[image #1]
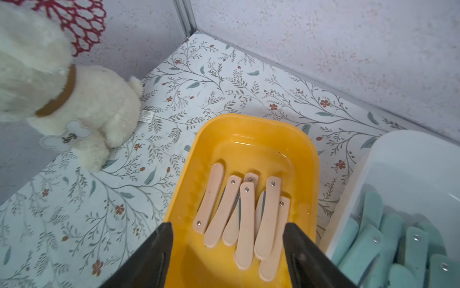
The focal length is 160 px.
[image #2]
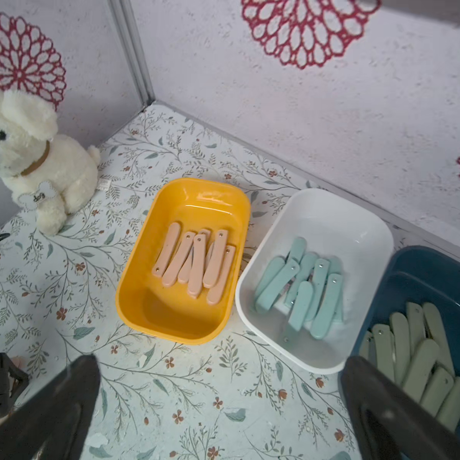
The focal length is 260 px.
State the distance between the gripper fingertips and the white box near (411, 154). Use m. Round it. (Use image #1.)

0.27

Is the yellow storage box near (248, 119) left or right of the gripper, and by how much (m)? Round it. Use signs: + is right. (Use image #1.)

+0.03

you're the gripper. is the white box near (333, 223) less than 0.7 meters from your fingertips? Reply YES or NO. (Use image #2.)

YES.

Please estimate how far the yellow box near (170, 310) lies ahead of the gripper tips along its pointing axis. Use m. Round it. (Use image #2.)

0.25

